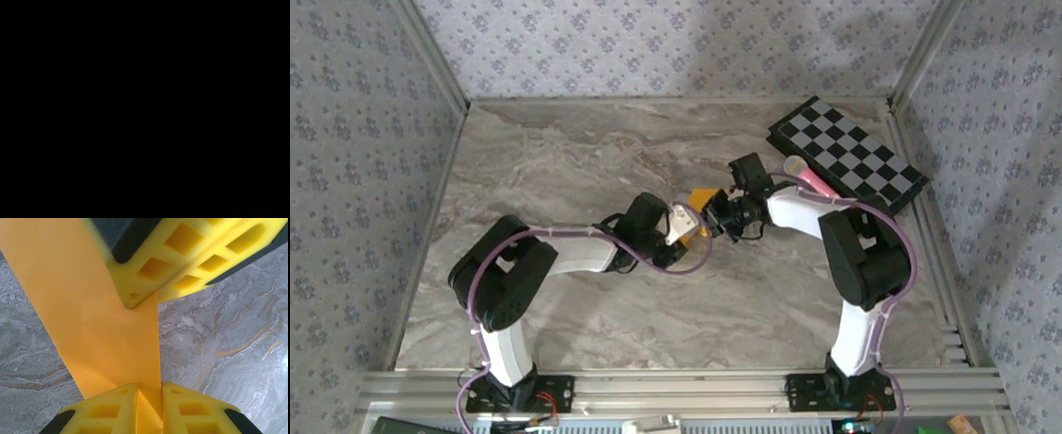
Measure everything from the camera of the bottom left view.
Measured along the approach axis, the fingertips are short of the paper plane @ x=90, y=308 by 35 millimetres.
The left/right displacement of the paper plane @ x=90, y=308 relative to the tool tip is 36 millimetres left.
